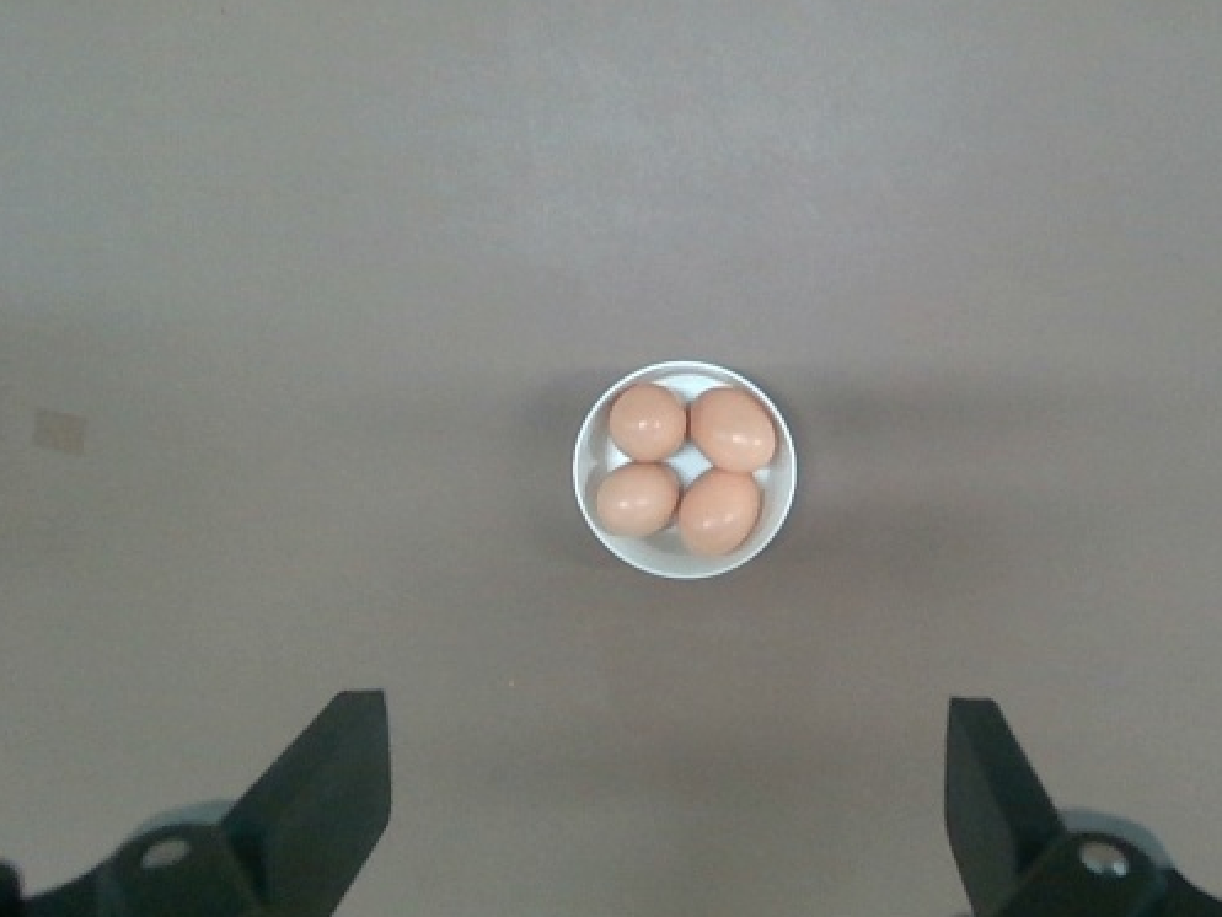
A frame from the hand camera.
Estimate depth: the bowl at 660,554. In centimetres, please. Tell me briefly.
The bowl at 660,554 has a depth from the camera of 52.1 cm.
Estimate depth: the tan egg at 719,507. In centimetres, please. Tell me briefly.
The tan egg at 719,507 has a depth from the camera of 51.1 cm.
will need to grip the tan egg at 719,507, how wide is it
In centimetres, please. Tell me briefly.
The tan egg at 719,507 is roughly 4.3 cm across.
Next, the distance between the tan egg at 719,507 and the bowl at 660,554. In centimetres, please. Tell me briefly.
The tan egg at 719,507 and the bowl at 660,554 are 4.3 cm apart.
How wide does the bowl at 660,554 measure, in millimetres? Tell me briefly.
The breadth of the bowl at 660,554 is about 120 mm.
